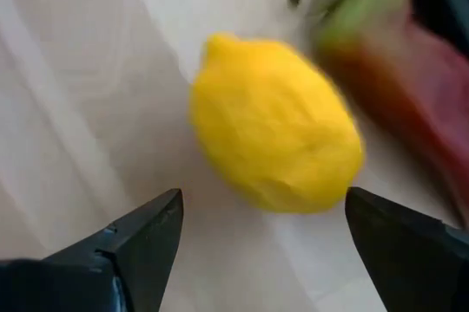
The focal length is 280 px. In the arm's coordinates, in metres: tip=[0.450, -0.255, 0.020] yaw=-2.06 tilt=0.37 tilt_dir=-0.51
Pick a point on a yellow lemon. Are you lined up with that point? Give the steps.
Yellow lemon: at (274, 124)
Going straight down, the gripper lands at: (261, 203)
Gap right in the image ~ 0.000 m
Gap up in the image ~ 0.027 m
Image right, in the arm's axes = (cos(yaw), sin(yaw)) = (cos(-2.06), sin(-2.06)) = (-0.470, -0.883)
Image up, in the arm's axes = (-sin(yaw), cos(yaw)) = (0.883, -0.470)
Move = gap right * image right + gap up * image up = 0.000 * (-0.470, -0.883) + 0.027 * (0.883, -0.470) = (0.024, -0.013) m
Goal = tip + move = (0.450, -0.255) + (0.024, -0.013) = (0.474, -0.268) m
Length of the move = sqrt(0.024**2 + (-0.013)**2) = 0.027 m
Lined up (within 0.02 m)? 0.027 >= 0.02, so no
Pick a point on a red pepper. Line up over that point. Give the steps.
Red pepper: at (425, 103)
Going straight down, the gripper lands at: (261, 203)
Gap right in the image ~ 0.051 m
Gap up in the image ~ 0.035 m
Image right, in the arm's axes = (cos(yaw), sin(yaw)) = (cos(-2.06), sin(-2.06)) = (-0.470, -0.883)
Image up, in the arm's axes = (-sin(yaw), cos(yaw)) = (0.883, -0.470)
Move = gap right * image right + gap up * image up = 0.051 * (-0.470, -0.883) + 0.035 * (0.883, -0.470) = (0.007, -0.061) m
Goal = tip + move = (0.450, -0.255) + (0.007, -0.061) = (0.457, -0.316) m
Length of the move = sqrt(0.007**2 + (-0.061)**2) = 0.061 m
Already lined up (within 0.02 m)? 0.061 >= 0.02, so no
